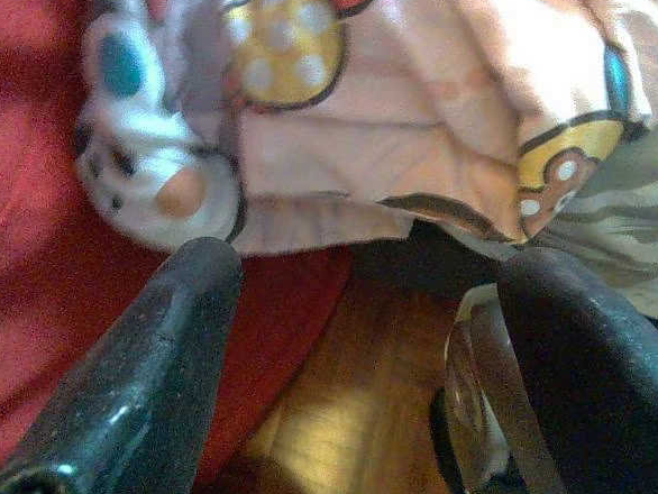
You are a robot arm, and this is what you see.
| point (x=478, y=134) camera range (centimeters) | 19.3 |
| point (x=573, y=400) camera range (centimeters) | 7.2 |
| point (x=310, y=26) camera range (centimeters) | 19.5 |
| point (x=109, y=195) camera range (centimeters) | 22.0 |
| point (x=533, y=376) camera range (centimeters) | 8.7 |
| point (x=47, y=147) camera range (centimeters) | 22.3 |
